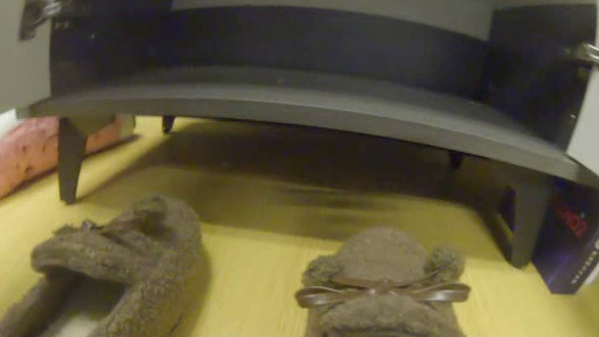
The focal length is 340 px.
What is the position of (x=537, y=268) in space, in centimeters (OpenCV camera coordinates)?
(24.1, 10.0, 25.0)

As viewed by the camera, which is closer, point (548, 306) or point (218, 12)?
point (548, 306)

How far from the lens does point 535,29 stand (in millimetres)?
275

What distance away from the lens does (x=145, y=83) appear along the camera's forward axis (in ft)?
0.93

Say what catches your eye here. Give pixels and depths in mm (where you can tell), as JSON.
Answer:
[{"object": "dark box", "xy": [580, 236], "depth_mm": 205}, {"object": "watermelon-slice toy", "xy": [9, 150]}, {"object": "open shoe cabinet", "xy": [310, 109], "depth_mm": 214}]

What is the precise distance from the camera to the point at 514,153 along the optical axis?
0.20 meters

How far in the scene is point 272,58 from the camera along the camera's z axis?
1.526 ft

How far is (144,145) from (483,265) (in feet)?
1.54

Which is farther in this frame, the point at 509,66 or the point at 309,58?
the point at 309,58

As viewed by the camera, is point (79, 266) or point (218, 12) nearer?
point (79, 266)

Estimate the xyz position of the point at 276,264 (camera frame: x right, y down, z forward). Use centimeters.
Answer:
(-1.7, 8.0, 23.1)

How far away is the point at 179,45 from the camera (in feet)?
1.51

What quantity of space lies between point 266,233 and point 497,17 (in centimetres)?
47.2

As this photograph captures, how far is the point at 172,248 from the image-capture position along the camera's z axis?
16.3 cm

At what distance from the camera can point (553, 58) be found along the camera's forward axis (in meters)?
0.24

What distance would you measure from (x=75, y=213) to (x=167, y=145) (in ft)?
0.66

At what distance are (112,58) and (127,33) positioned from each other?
0.05 metres

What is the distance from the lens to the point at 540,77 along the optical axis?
274 mm
